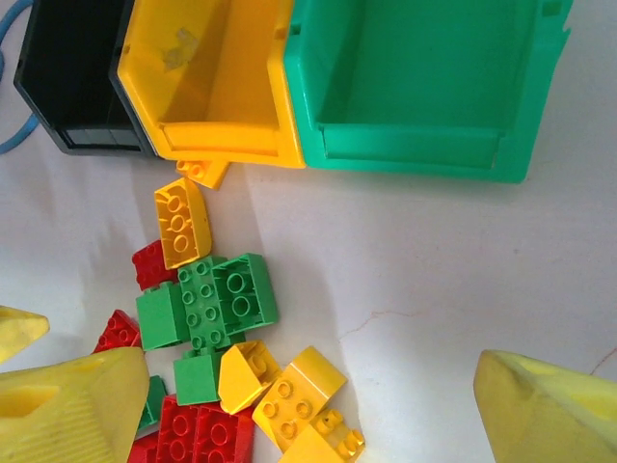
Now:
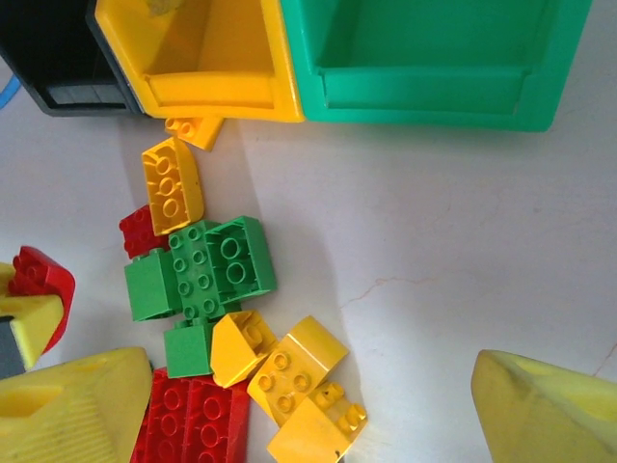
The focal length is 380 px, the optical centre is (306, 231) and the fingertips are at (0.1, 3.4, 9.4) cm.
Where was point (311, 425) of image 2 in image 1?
[312, 450]
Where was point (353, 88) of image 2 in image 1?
[349, 141]
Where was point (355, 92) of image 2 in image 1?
[351, 145]
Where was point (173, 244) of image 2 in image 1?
[182, 278]
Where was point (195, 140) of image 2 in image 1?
[204, 180]
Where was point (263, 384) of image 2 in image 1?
[267, 411]
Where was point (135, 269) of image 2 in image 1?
[146, 301]
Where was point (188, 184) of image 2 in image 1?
[197, 222]
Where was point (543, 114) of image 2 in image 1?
[517, 169]
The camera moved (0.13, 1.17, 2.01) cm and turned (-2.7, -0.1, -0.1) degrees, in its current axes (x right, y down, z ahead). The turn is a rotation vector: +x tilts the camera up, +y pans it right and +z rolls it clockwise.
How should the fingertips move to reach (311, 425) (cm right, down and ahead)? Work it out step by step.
In image 1: (312, 450)
Lens distortion: small
With the camera's turn undone = (312, 450) rotated by (2.7, 0.1, 0.1) degrees = (312, 427)
Parallax in y = 427 − 425 = 2 px, too small to triangulate
Depth ≈ 19.1 cm
Right of the camera = (x − centre x) × depth ÷ focal length = (311 − 306) × 19.1 ÷ 380 = 0.3 cm
Down from the camera = (y − centre y) × depth ÷ focal length = (425 − 231) × 19.1 ÷ 380 = 9.8 cm
Offset = (right, down, depth) − fingertips = (0.3, 9.8, 19.1) − (0.1, 3.4, 9.4) = (0.2, 6.4, 9.7) cm
Is that point where the fingertips would close? no
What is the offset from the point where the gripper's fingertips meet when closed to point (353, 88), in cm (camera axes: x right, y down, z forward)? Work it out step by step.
In image 1: (349, 141)
Lens distortion: small
With the camera's turn undone = (349, 141) rotated by (2.7, 0.1, 0.1) degrees = (350, 122)
Parallax in y = 122 − 88 = 34 px
Pixels from centre = 122 − 231 = -109 px
Depth = (focal length × move down − pixels from centre × move ahead) ÷ parallax = (380 × 1.17 − (-109) × 2.01) ÷ 34 = (444.6 − (-219.09)) ÷ 34 = 663.69 ÷ 34 = 19.5 cm
Right of the camera = (x − centre x) × depth ÷ focal length = (353 − 306) × 19.5 ÷ 380 = 2.4 cm
Down from the camera = (y − centre y) × depth ÷ focal length = (88 − 231) × 19.5 ÷ 380 = -7.3 cm
Offset = (right, down, depth) − fingertips = (2.4, -7.3, 19.5) − (0.1, 3.4, 9.4) = (2.3, -10.7, 10.1) cm
Is that point where the fingertips would close? no
